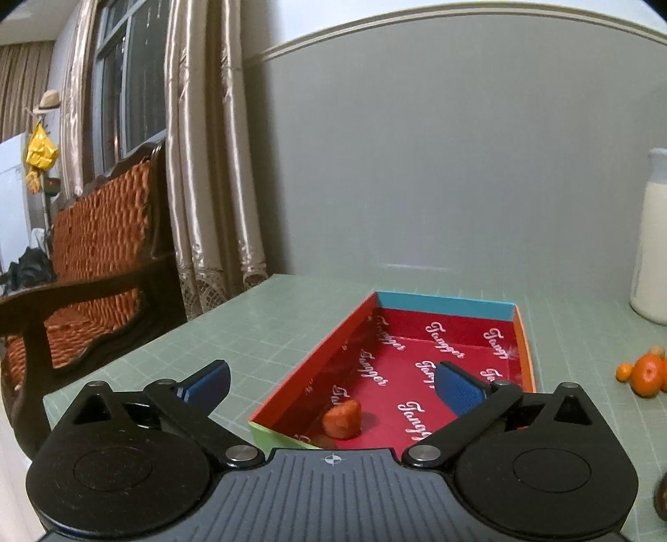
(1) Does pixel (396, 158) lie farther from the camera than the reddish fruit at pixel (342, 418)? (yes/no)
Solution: yes
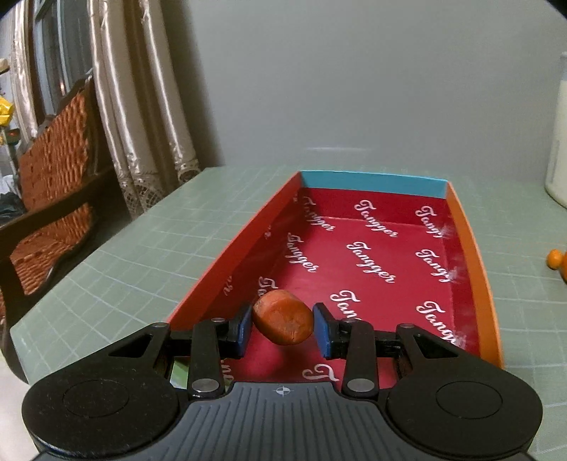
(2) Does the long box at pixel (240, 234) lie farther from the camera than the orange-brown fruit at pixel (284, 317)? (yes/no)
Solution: yes
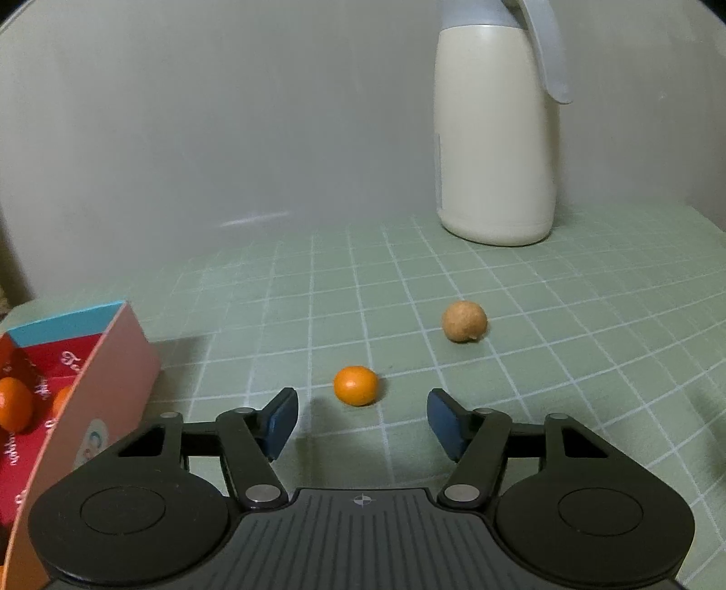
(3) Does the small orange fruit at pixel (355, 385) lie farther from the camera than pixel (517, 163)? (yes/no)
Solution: no
